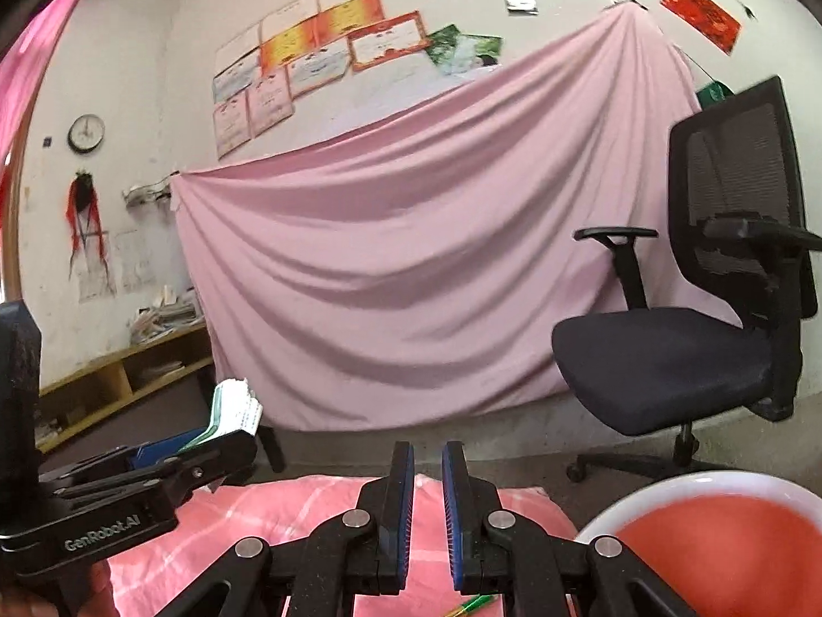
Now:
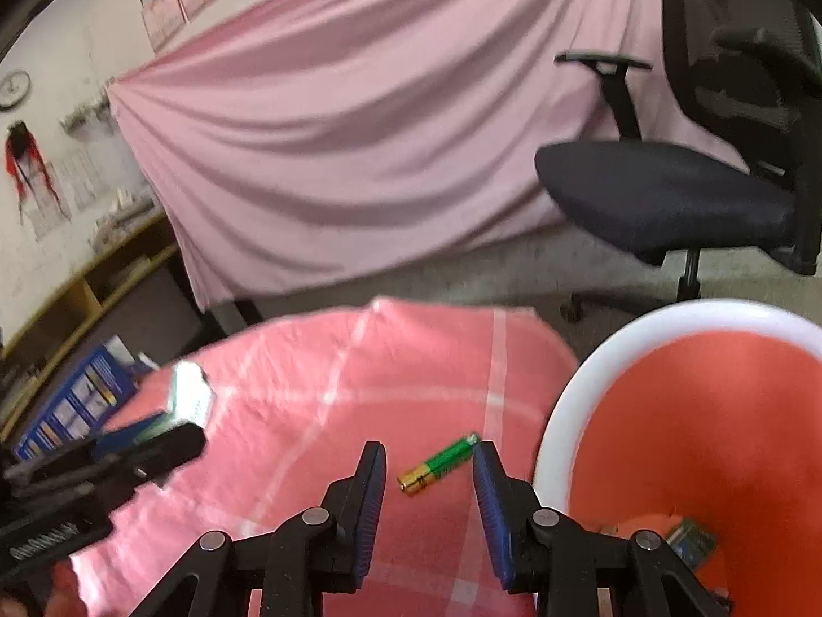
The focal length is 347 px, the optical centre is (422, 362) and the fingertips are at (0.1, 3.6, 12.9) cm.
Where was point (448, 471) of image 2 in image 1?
[477, 610]
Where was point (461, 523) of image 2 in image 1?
out of view
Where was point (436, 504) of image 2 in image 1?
out of view
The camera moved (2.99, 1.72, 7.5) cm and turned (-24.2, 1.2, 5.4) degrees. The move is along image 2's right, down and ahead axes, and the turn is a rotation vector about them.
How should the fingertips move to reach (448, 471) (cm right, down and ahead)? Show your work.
In image 1: (477, 610)
Lens distortion: too large to triangulate
Depth ~ 15.3 cm
Right of the camera ~ 1.2 cm
Down from the camera ~ 5.0 cm
Offset = (right, down, depth) - fingertips = (1.2, 5.0, 15.3) - (0.1, 3.6, 12.9) = (1.1, 1.4, 2.4) cm
Between the fingers? no
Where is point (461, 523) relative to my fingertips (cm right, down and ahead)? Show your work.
In image 1: out of view, so can't triangulate
Depth ~ 13.2 cm
Right of the camera ~ 1.6 cm
Down from the camera ~ 6.6 cm
Offset = (right, down, depth) - fingertips = (1.6, 6.6, 13.2) - (0.1, 3.6, 12.9) = (1.5, 3.0, 0.3) cm
Between the fingers? no
